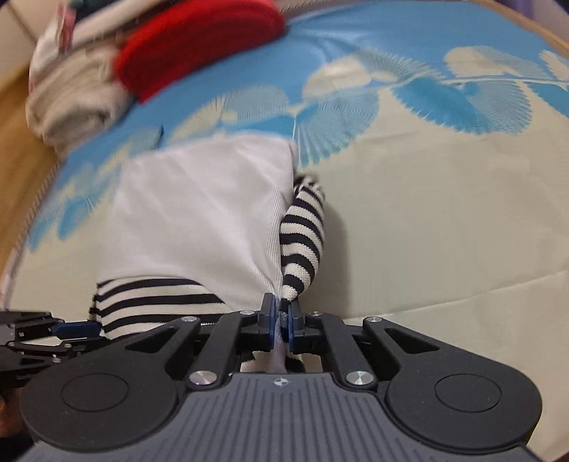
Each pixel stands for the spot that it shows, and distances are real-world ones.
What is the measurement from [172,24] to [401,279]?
2.858 feet

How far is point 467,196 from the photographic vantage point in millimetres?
231

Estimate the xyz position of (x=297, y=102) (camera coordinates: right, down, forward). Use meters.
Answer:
(0.030, -0.241, 0.423)

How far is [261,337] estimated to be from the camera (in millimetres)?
95

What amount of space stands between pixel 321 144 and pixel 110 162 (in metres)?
0.62

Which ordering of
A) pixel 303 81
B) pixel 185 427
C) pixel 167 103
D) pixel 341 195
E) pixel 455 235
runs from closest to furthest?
pixel 185 427
pixel 455 235
pixel 341 195
pixel 303 81
pixel 167 103

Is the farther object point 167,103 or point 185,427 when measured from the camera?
point 167,103

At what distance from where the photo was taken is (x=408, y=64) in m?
0.38

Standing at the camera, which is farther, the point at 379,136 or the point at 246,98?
the point at 246,98

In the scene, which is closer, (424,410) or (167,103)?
(424,410)

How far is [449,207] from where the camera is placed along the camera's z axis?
234mm

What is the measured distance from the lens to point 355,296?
23.0 cm

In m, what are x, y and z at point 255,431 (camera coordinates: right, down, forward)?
(-0.005, 0.037, 0.041)

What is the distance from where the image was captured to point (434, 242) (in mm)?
224

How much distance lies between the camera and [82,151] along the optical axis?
817 mm

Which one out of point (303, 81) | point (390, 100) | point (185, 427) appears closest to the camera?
point (185, 427)

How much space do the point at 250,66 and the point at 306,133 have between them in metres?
0.41

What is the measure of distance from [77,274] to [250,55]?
73.9cm

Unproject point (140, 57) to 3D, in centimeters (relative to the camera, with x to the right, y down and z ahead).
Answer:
(-45.8, -59.4, 61.9)

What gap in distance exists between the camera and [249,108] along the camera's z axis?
47.1cm

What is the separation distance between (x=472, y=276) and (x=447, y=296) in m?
0.03

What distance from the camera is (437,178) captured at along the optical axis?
256mm

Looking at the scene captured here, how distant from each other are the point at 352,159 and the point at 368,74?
9.36 inches
